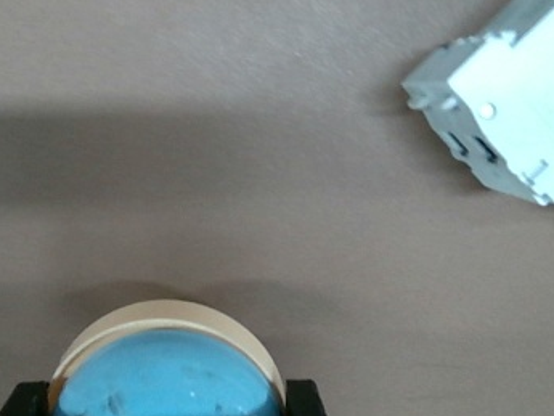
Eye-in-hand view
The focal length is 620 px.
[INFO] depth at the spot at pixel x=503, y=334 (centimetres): 21
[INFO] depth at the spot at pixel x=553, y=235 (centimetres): 20
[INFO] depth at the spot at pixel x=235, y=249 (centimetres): 19
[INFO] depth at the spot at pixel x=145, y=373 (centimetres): 13
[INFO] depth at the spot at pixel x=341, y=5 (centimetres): 18
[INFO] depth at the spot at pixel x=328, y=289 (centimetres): 20
